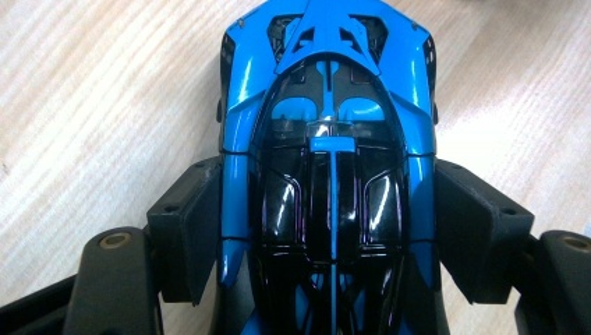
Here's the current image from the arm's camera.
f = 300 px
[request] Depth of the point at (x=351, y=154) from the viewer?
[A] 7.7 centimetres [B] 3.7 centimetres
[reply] [A]
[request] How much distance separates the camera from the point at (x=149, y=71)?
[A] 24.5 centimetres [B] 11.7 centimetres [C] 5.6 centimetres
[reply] [B]
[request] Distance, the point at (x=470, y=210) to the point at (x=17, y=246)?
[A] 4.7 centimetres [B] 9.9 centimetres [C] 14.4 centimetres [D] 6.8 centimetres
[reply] [C]
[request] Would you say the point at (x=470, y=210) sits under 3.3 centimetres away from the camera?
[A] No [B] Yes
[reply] [A]
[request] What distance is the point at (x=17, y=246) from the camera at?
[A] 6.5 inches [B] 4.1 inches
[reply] [B]
